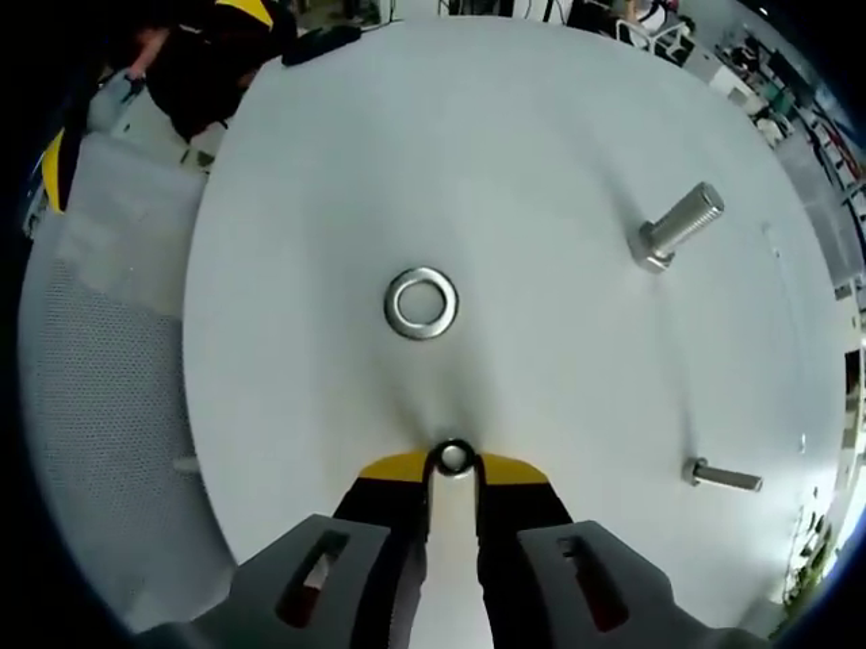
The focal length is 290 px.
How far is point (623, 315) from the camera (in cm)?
13.3
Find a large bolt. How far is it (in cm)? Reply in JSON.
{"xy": [654, 244], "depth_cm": 12.3}
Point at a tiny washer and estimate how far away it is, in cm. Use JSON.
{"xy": [410, 330], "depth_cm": 13.0}
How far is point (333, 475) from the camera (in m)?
0.118
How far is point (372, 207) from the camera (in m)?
0.146
